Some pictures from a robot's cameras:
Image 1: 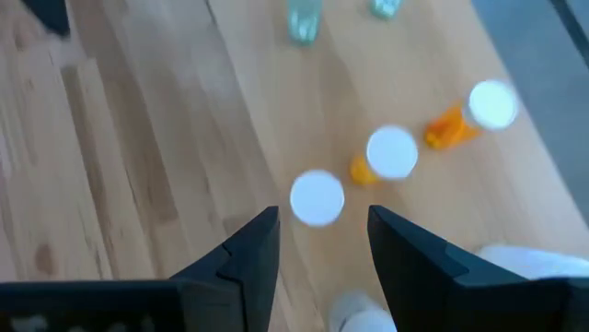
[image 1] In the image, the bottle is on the right.
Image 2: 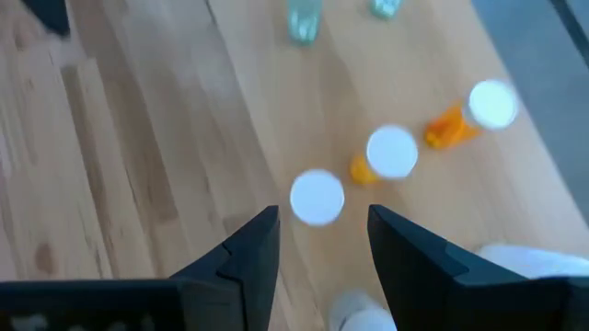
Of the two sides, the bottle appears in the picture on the right.
